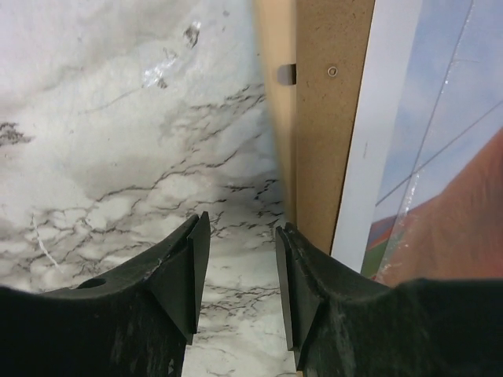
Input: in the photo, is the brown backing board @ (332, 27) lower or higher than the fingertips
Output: Higher.
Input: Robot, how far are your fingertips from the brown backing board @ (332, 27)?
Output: About 98 millimetres.
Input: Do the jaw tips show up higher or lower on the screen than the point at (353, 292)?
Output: Higher.
